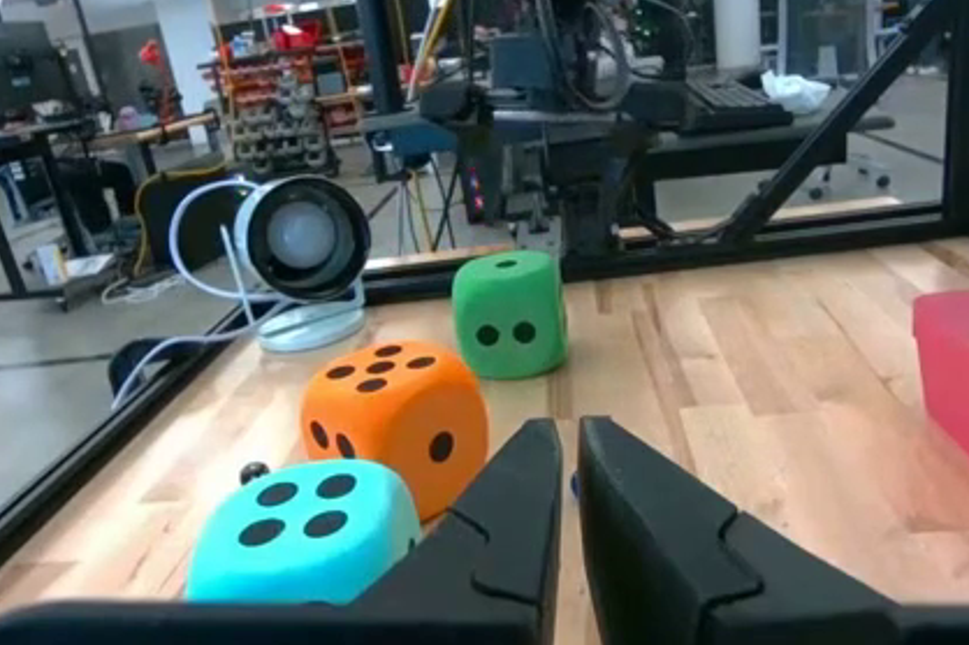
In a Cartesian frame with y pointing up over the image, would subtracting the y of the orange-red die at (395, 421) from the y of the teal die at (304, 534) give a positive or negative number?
negative
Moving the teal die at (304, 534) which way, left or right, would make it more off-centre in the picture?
left
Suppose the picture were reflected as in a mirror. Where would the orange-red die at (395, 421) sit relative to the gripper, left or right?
right
